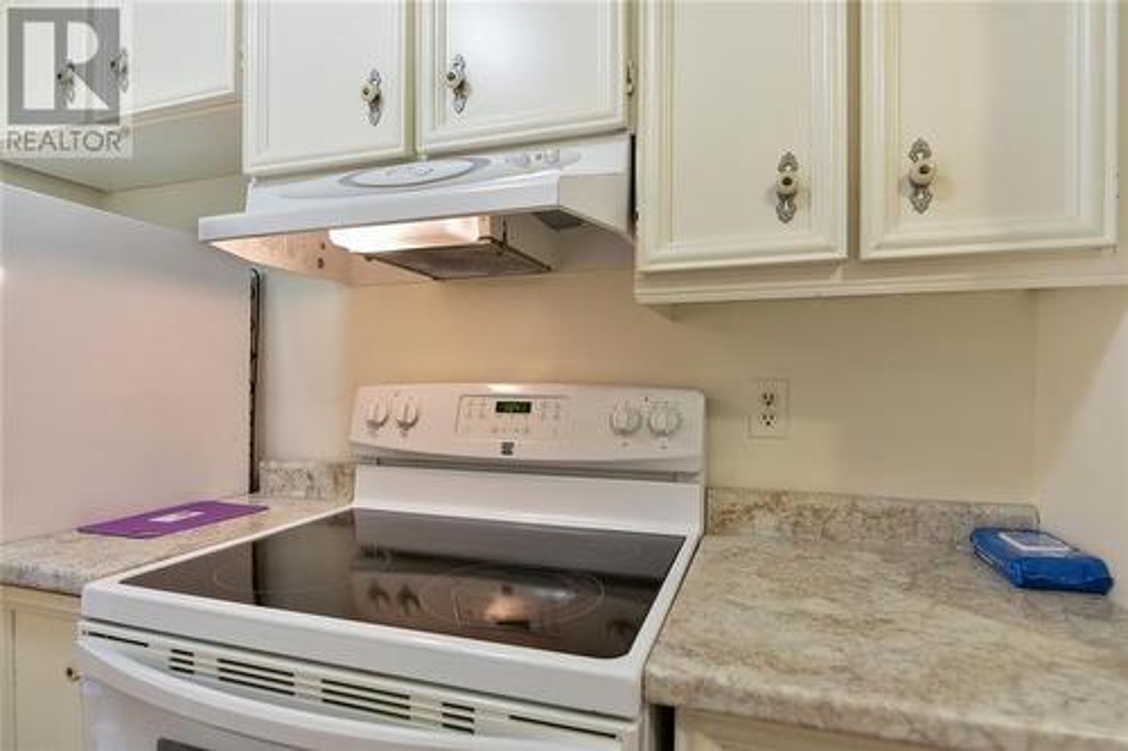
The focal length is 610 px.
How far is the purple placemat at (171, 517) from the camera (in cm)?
125.1
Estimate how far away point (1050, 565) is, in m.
0.883
